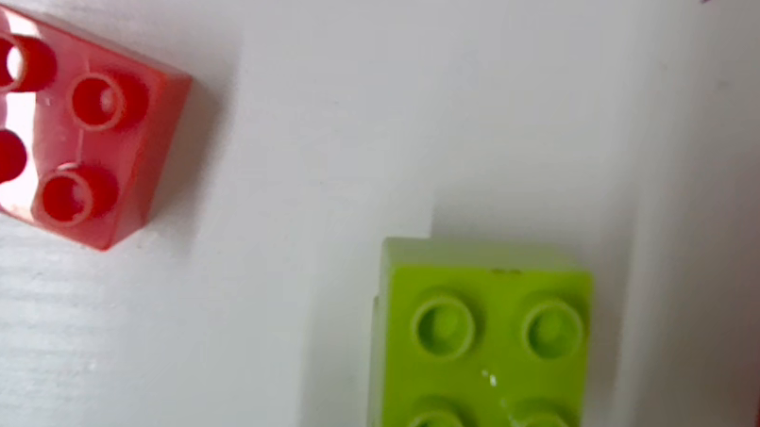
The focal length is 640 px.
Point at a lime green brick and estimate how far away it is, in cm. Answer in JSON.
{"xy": [482, 364], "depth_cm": 10.5}
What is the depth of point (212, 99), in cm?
12.4
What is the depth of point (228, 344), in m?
0.13
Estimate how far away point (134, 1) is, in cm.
12.0
